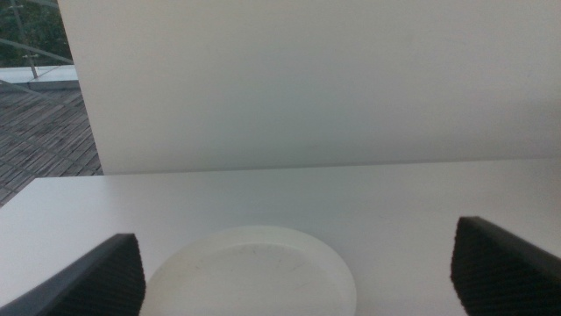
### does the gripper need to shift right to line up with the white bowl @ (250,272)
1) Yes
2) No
2

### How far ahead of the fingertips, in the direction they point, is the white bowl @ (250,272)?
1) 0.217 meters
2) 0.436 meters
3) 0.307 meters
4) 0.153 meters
1

